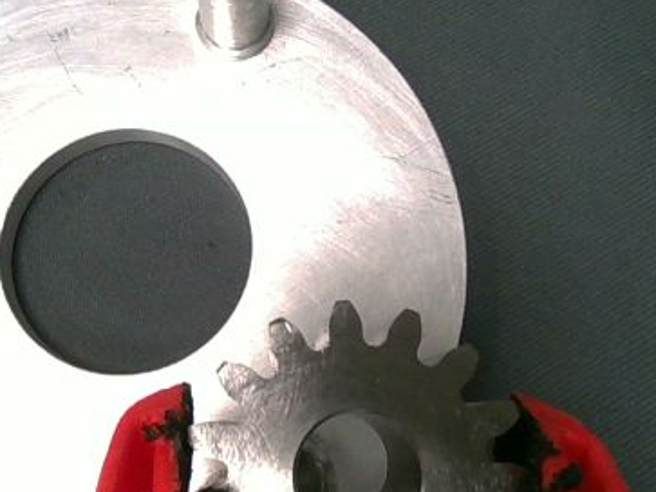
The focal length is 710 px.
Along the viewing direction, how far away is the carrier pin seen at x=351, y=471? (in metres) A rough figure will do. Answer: The depth is 0.09 metres.
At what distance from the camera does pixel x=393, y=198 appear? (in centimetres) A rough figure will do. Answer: 14 centimetres.
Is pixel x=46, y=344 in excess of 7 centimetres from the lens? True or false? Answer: true
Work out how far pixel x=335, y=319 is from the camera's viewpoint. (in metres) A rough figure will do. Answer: Depth: 0.09 metres.
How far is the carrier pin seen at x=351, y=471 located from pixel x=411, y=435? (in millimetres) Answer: It's about 12 millimetres.
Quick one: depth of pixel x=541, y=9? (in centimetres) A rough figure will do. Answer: Looks like 16 centimetres.
